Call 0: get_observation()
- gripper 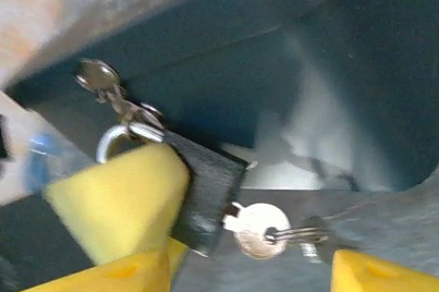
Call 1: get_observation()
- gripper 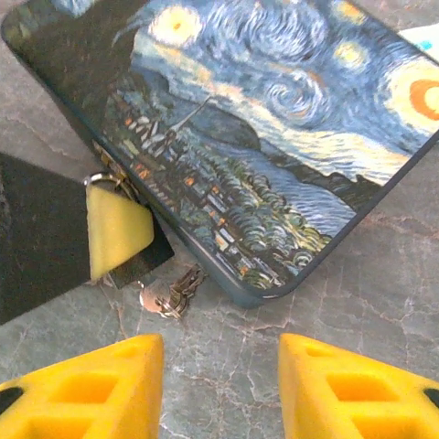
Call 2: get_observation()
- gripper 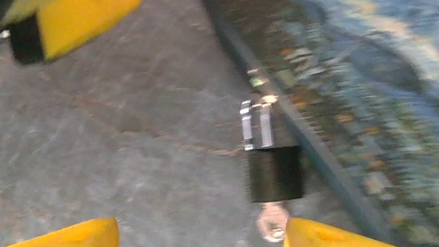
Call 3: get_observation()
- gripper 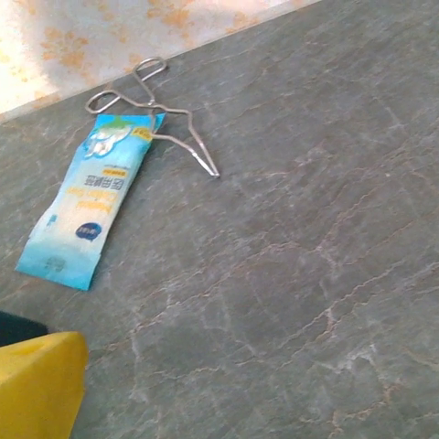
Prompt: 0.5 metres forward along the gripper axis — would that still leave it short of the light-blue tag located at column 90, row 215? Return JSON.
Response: {"value": false}

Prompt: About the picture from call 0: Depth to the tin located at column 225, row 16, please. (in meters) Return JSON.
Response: {"value_m": 0.091}

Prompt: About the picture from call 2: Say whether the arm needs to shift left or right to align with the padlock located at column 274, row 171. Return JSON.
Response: {"value": "right"}

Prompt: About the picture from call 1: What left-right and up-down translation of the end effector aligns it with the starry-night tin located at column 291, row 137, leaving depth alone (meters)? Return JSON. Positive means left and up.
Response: {"left_m": -0.027, "up_m": 0.040}

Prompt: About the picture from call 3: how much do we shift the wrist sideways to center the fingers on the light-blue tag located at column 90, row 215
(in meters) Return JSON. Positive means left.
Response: {"left_m": 0.155}

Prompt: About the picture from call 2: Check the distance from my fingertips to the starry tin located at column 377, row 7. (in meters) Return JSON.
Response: {"value_m": 0.114}

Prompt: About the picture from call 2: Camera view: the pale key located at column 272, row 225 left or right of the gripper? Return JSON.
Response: {"value": "right"}

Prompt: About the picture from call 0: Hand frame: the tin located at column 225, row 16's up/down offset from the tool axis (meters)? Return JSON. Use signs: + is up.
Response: {"up_m": 0.051}

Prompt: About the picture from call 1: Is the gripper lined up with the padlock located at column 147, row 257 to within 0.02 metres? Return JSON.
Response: {"value": false}

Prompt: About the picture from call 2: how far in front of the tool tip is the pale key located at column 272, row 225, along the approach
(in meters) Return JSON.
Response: {"value_m": 0.077}

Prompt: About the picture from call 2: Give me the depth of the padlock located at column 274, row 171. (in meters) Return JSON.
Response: {"value_m": 0.185}

